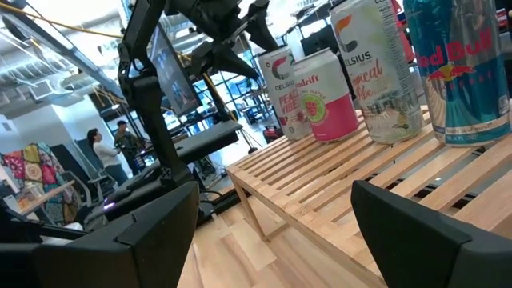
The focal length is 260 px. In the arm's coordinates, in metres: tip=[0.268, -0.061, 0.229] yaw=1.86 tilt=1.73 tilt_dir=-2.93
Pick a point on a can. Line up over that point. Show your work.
Can: pixel (365, 27)
Going straight down, the gripper lands: below the image
Offset right in the image ≈ 0.130 m
Offset up in the image ≈ 0.157 m
Image right, in the arm's axes = (cos(yaw), sin(yaw)) = (cos(1.86), sin(1.86)) = (-0.285, 0.958)
Image up, in the arm's axes = (-sin(yaw), cos(yaw)) = (-0.958, -0.285)
Move = offset right * image right + offset up * image up = 0.130 * (-0.285, 0.958) + 0.157 * (-0.958, -0.285) = (-0.187, 0.080) m
Goal = tip + move = (0.268, -0.061) + (-0.187, 0.080) = (0.081, 0.019) m
Length of the move = sqrt((-0.187)^2 + 0.080^2) = 0.203 m
Lined up before the move (within 0.02 m)? 0.203 >= 0.02, so no
